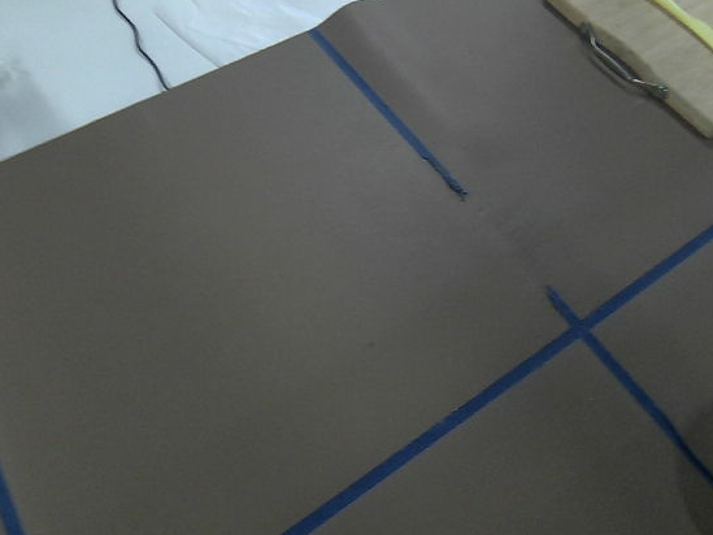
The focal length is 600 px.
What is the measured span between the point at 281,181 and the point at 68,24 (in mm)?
403

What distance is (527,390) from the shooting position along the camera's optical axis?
44.3 cm

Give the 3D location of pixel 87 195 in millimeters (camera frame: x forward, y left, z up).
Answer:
(502, 224, 60)

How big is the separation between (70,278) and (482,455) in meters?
0.334

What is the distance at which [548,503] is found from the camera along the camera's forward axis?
16.00 inches

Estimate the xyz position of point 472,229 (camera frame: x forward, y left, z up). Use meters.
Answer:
(0.506, -0.097, 0.032)

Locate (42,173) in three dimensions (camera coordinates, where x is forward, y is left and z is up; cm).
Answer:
(51.0, 26.6, 8.0)

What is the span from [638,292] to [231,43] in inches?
20.66

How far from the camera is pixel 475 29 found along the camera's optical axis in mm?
621

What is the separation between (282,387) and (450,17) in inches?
16.74

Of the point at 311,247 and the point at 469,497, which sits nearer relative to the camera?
the point at 469,497

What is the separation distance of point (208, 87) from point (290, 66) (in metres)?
0.081

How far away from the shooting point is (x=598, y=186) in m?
0.533

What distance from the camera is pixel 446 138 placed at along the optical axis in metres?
0.551

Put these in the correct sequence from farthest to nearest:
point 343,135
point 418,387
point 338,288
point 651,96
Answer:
point 651,96
point 343,135
point 338,288
point 418,387

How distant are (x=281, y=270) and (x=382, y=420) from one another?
0.141 meters

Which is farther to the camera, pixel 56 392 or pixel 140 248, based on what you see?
pixel 140 248

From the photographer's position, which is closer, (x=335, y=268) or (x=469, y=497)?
(x=469, y=497)

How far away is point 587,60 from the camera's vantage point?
607 millimetres

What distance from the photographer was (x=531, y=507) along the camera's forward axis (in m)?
0.404

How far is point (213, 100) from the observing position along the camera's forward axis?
0.559m

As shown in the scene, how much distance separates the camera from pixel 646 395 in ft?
1.460

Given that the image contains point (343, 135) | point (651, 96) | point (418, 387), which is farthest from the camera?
point (651, 96)
